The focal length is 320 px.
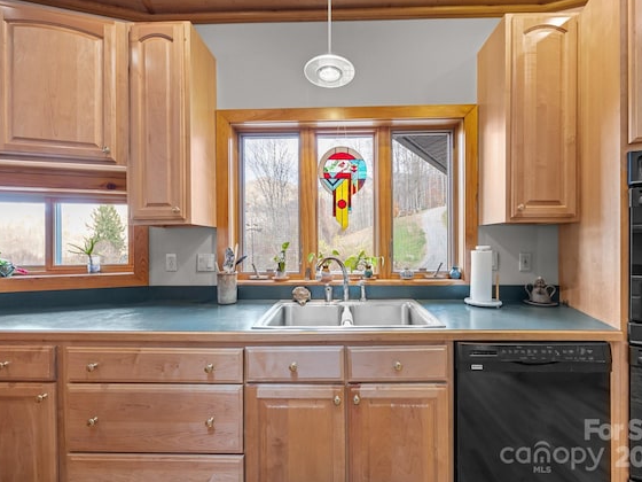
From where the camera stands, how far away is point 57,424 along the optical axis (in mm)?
1413

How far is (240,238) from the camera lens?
2.13 metres

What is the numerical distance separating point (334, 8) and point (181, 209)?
5.00 ft

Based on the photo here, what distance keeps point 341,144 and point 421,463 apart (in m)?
1.78

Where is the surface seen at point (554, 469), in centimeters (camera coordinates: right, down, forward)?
(96, 94, 126)

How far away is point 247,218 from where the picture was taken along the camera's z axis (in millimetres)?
2154

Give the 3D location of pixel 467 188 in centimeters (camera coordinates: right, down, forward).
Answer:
(90, -32, 191)

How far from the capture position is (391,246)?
2054 millimetres

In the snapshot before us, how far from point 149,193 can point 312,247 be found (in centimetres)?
97

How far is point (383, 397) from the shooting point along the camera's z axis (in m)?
1.32

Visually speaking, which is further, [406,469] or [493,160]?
[493,160]

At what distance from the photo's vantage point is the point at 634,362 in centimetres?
123

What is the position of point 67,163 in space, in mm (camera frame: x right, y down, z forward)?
(-1290, -395, 1688)

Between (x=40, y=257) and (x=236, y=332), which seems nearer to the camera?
(x=236, y=332)

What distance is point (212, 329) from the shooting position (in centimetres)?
140

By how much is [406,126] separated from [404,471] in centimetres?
186

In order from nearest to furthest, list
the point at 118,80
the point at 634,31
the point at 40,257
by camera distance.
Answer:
the point at 634,31 < the point at 118,80 < the point at 40,257

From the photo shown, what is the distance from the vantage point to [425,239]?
2057 millimetres

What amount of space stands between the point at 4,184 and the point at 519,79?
9.38 feet

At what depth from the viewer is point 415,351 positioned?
52.0 inches

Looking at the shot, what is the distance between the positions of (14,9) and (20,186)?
893mm

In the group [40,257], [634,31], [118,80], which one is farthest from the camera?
[40,257]

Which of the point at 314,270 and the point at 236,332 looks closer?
the point at 236,332
